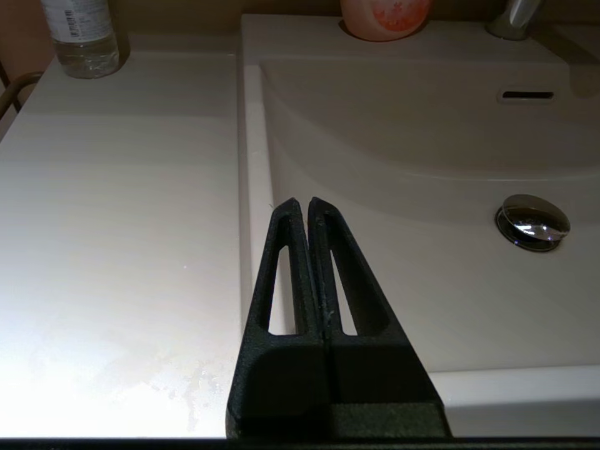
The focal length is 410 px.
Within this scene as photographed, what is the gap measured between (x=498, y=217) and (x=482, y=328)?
0.152 m

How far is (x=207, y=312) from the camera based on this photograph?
27.4 centimetres

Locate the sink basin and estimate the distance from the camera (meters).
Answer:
(461,300), 0.386 meters

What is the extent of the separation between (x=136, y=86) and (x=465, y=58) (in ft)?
1.192

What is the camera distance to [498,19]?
0.488 m

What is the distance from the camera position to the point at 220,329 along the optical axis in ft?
0.875

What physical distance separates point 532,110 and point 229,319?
42.2 centimetres

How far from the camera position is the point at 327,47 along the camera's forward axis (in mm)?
436

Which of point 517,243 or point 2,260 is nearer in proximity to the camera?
point 2,260

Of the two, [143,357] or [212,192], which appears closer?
[143,357]

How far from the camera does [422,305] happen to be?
0.374 metres

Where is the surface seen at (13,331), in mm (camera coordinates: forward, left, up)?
(248, 186, -69)

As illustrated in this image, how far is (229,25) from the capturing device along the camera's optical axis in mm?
503

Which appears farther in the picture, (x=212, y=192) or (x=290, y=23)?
(x=290, y=23)

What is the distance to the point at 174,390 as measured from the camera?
236 millimetres

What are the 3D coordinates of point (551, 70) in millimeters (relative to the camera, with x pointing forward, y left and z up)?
(463, -270, 166)

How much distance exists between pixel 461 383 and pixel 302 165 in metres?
0.257

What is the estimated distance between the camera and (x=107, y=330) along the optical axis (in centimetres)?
25.6
